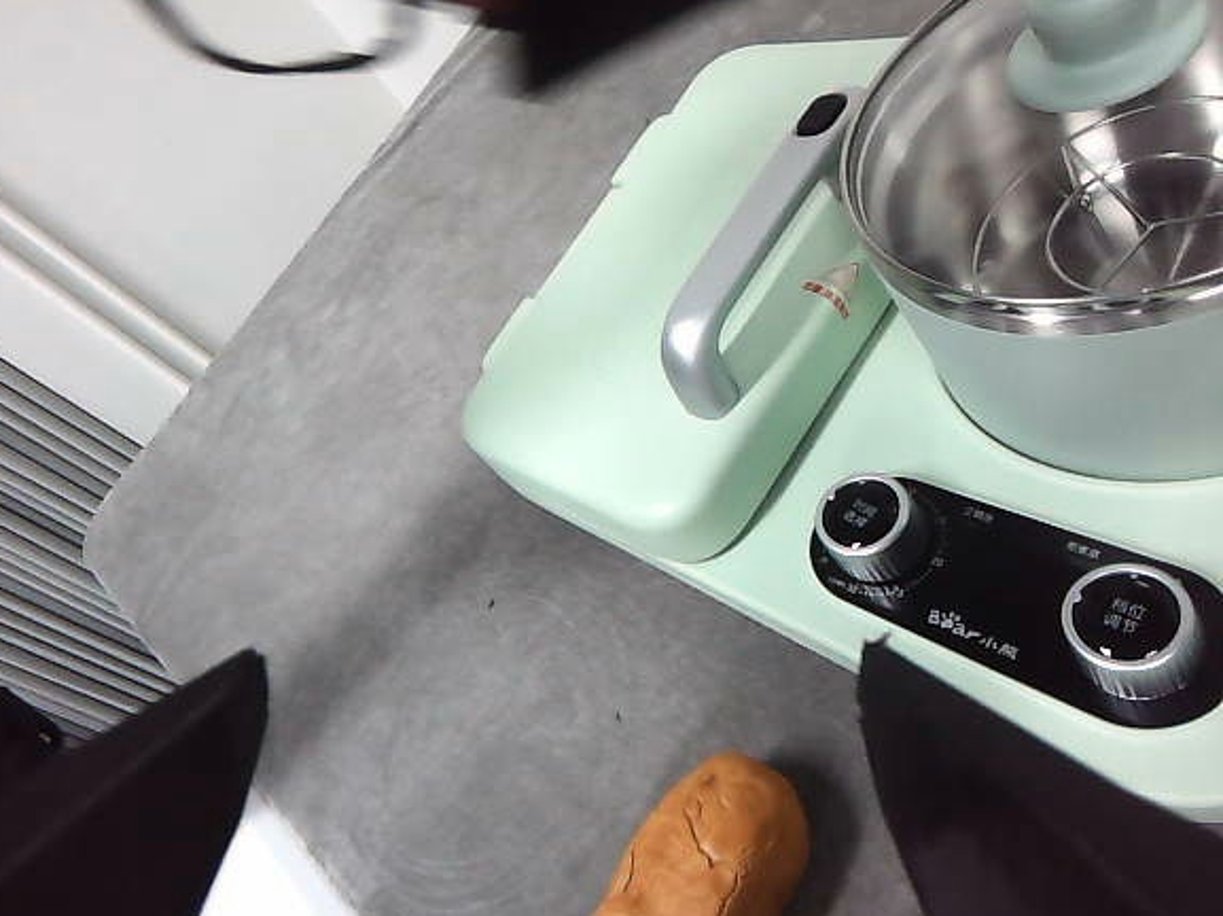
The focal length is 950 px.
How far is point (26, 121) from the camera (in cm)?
131.5
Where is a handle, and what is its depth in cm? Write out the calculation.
Position in the image: (694, 361)
Edge pixels: (684, 404), (801, 115)
Span in pixels = √((801 − 684)² + (404 − 115)²) = 312 px
Real span ≈ 12.0 cm
Distance = focal length × real span ÷ span in pixels = 950 × 12.0 ÷ 312 = 36.5 cm
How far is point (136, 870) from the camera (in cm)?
9.3
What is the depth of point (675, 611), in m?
0.44
